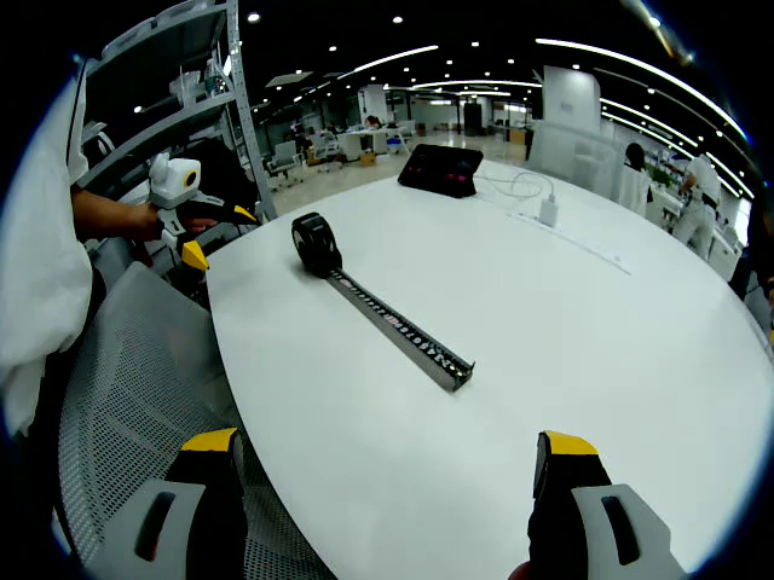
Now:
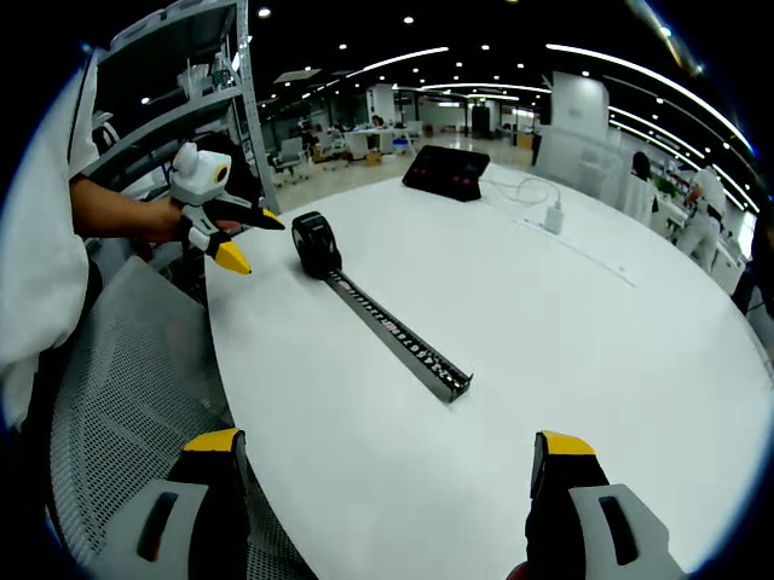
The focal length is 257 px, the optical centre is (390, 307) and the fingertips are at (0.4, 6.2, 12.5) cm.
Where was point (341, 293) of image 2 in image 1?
[343, 290]
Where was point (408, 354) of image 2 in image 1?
[411, 347]
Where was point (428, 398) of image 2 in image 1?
[432, 388]
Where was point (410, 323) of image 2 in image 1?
[411, 317]
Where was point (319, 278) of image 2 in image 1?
[321, 277]
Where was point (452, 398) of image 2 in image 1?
[456, 386]
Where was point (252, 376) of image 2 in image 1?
[257, 375]
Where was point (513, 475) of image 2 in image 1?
[516, 466]
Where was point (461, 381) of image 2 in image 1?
[464, 370]
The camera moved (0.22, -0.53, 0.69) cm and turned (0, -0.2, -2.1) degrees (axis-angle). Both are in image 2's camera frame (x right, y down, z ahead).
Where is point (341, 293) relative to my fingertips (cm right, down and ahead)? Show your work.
Match in image 1: (343, 290)
Lens distortion: small
Without the rotation = (343, 290) rotated by (0, 0.2, 2.1) degrees = (345, 288)
Disparity in y = 288 - 293 = -5 px, too small to triangulate
Depth by eye ≈ 31.3 cm
Right of the camera ≈ -6.1 cm
Down from the camera ≈ -1.8 cm
Offset = (right, down, depth) - fingertips = (-6.1, -1.8, 31.3) - (0.4, 6.2, 12.5) = (-6.5, -8.0, 18.8) cm
Is that point where the fingertips would close? no
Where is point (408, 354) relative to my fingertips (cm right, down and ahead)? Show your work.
Match in image 1: (411, 347)
Lens distortion: small
Without the rotation = (411, 347) rotated by (0, 0.2, 2.1) degrees = (410, 348)
Disparity in y = 348 - 354 = -6 px, too small to triangulate
Depth by eye ≈ 23.6 cm
Right of the camera = (x - centre x) × depth / focal length = (408 - 390) × 23.6 / 257 = 1.7 cm
Down from the camera = (y - centre y) × depth / focal length = (354 - 307) × 23.6 / 257 = 4.3 cm
Offset = (right, down, depth) - fingertips = (1.7, 4.3, 23.6) - (0.4, 6.2, 12.5) = (1.3, -1.9, 11.1) cm
Is that point where the fingertips would close? no
